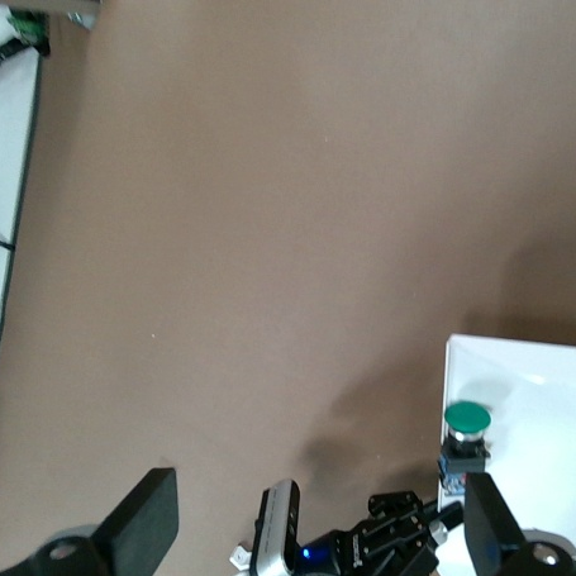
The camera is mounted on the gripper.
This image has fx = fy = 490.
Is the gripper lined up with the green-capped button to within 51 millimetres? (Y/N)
N

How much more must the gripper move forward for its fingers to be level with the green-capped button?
232 millimetres

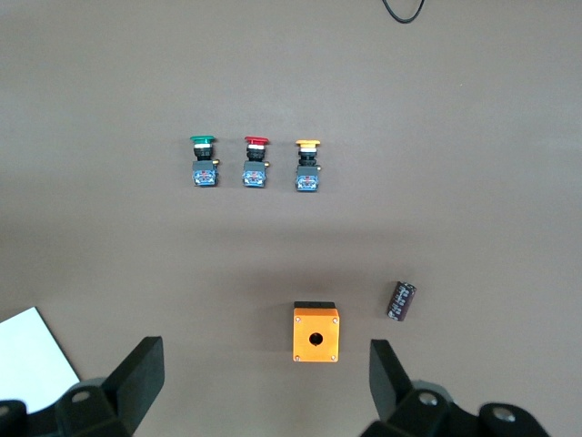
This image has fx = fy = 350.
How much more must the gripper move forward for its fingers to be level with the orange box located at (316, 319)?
378 millimetres

